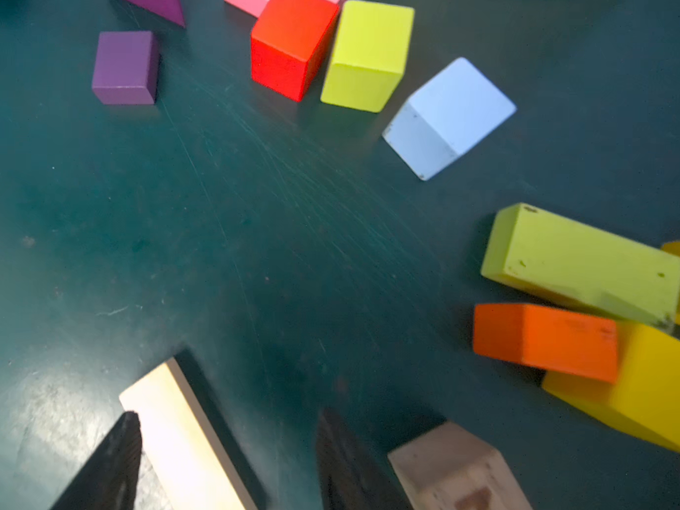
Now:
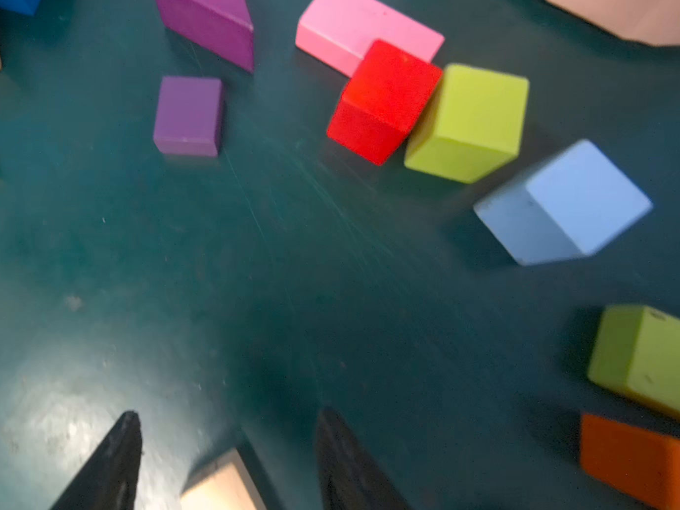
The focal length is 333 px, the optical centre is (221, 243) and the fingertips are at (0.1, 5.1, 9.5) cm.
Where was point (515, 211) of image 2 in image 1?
[408, 128]
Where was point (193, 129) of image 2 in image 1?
[128, 77]
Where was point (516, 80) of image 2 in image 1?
[401, 9]
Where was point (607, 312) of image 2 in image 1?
[497, 216]
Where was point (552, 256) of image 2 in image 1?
[441, 165]
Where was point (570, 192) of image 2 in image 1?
[448, 103]
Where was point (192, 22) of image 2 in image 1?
out of view
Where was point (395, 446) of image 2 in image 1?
[313, 344]
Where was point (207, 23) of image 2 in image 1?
out of view
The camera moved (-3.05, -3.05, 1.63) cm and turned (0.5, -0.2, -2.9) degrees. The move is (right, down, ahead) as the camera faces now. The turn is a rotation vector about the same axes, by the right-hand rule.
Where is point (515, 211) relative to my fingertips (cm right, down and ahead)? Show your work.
Same point in image 1: (408, 128)
Lens distortion: small
Without the rotation = (408, 128) rotated by (-0.5, 0.2, 2.9) degrees = (415, 141)
Parallax in x = 415 - 515 = -100 px
Pixels from centre = 415 - 221 = 194 px
Depth = (focal length * move right - pixels from centre * move ahead) / parallax = (333 * (-3.05) - 194 * 1.63) / (-100) = (-1015.65 - 316.22) / (-100) = -1331.87 / (-100) = 13.3 cm
Right of the camera = (x - centre x) * depth / focal length = (515 - 221) * 13.3 / 333 = 11.7 cm
Down from the camera = (y - centre y) * depth / focal length = (211 - 243) * 13.3 / 333 = -1.3 cm
From the fingertips = (right, down, depth) - fingertips = (11.7, -1.3, 13.3) - (0.1, 5.1, 9.5) = (11.6, -6.4, 3.8) cm
If I closed now, would that point be between the fingertips? no
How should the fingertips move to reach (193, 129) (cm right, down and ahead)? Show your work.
Same point in image 1: (128, 77)
Lens distortion: small
Without the rotation = (128, 77) rotated by (-0.5, 0.2, 2.9) degrees = (138, 76)
Parallax in x = 138 - 193 = -55 px
Pixels from centre = 138 - 221 = -83 px
Depth = (focal length * move right - pixels from centre * move ahead) / parallax = (333 * (-3.05) - (-83) * 1.63) / (-55) = (-1015.65 - (-135.29)) / (-55) = -880.36 / (-55) = 16.0 cm
Right of the camera ~ -1.3 cm
Down from the camera ~ -5.1 cm
From the fingertips = (right, down, depth) - fingertips = (-1.3, -5.1, 16.0) - (0.1, 5.1, 9.5) = (-1.4, -10.2, 6.5) cm
If I closed now, would that point be between the fingertips? no
